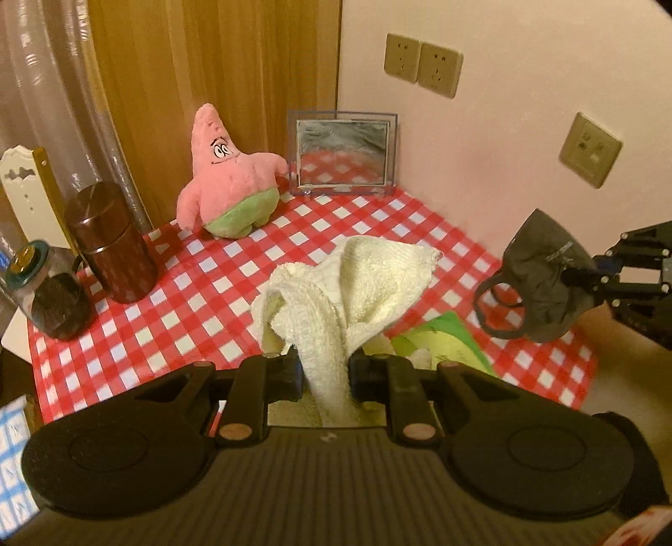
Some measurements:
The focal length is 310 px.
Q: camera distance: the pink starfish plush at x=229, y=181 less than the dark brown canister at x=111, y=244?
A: No
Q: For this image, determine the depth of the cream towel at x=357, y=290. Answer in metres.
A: 0.147 metres
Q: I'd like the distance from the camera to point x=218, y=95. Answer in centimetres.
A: 49.9 centimetres
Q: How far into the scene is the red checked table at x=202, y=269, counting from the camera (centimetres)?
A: 52.0 centimetres
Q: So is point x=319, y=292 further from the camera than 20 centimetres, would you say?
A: No
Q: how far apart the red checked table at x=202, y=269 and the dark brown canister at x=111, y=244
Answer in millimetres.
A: 171 millimetres
